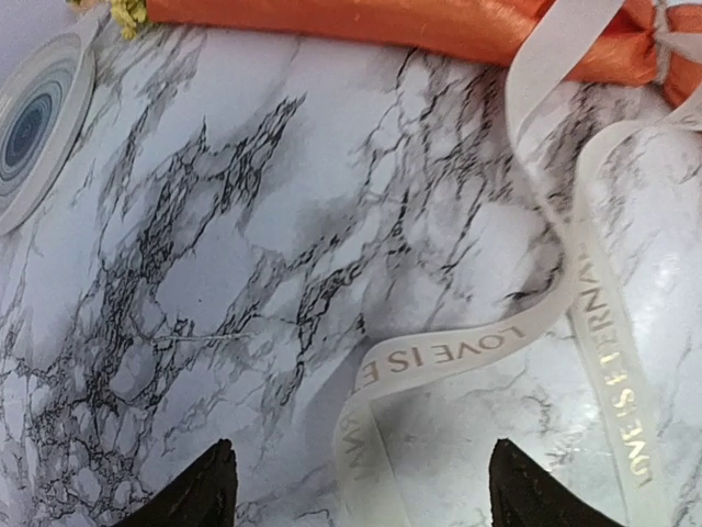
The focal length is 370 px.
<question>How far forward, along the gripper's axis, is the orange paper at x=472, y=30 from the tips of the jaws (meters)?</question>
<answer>0.093</answer>
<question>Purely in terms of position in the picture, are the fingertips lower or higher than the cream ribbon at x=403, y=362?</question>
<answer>Lower.</answer>
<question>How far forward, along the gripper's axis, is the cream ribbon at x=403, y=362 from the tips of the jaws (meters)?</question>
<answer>0.043</answer>
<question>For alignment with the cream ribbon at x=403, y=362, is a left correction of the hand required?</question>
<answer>No.</answer>
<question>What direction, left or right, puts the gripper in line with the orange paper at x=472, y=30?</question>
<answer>right</answer>
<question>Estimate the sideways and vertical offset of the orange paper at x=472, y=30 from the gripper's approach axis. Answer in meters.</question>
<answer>right 0.046, up 0.125</answer>
